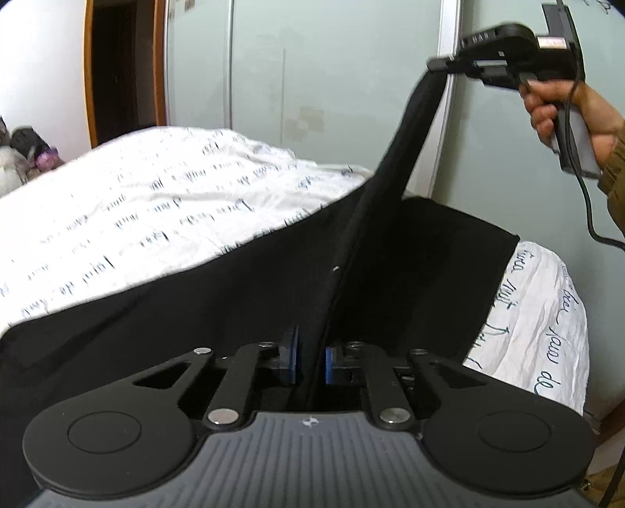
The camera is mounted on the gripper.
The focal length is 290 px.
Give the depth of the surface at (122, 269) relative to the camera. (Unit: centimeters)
21.9 centimeters.
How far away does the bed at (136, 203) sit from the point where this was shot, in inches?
12.3 inches.
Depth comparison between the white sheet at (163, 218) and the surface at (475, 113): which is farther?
The surface at (475, 113).
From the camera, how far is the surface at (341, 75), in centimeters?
59.0 centimeters.
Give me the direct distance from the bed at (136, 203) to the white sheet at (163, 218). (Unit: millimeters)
70 millimeters.
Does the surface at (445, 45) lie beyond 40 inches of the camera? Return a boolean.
False
